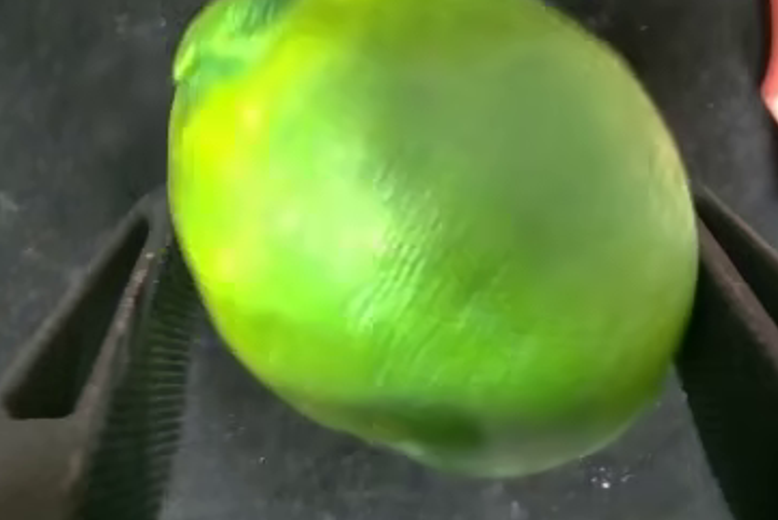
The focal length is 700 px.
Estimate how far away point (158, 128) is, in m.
0.118
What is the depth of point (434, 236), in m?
0.069
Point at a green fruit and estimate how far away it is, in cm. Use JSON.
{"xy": [432, 210], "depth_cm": 6.9}
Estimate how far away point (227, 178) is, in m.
0.073
